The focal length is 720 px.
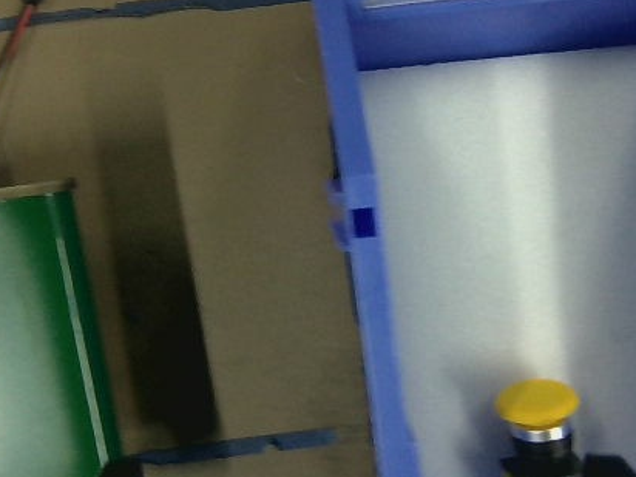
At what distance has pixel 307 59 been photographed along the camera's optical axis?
0.372 meters

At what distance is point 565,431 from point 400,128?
0.164 m

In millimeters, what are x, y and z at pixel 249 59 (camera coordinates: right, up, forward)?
(-36, 93, 371)

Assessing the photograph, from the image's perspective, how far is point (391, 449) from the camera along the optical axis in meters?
0.260

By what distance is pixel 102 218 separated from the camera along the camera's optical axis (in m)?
0.380

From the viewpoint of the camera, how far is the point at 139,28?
14.44 inches

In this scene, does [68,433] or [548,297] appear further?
[548,297]

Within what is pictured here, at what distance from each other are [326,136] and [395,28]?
8.0cm

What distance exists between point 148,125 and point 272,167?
0.068 m

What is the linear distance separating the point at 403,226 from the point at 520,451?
123mm

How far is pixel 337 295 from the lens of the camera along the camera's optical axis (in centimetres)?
39.0

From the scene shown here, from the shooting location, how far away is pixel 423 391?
36.9cm

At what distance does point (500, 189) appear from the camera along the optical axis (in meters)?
0.356

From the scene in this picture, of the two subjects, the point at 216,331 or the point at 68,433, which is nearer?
the point at 68,433

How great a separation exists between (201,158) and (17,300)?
11.7cm

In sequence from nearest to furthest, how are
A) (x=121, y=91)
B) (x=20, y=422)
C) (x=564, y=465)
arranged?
1. (x=20, y=422)
2. (x=564, y=465)
3. (x=121, y=91)

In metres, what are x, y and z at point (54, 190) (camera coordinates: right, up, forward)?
(-0.115, 0.021, 0.311)

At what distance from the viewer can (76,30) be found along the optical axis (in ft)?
1.200

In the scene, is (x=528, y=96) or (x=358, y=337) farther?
(x=358, y=337)

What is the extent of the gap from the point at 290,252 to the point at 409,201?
72 millimetres

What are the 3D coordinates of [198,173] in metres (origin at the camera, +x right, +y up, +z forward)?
(-0.063, 0.034, 0.379)

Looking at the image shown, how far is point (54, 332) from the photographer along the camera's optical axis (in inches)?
12.61

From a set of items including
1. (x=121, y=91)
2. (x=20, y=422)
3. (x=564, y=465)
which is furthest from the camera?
(x=121, y=91)
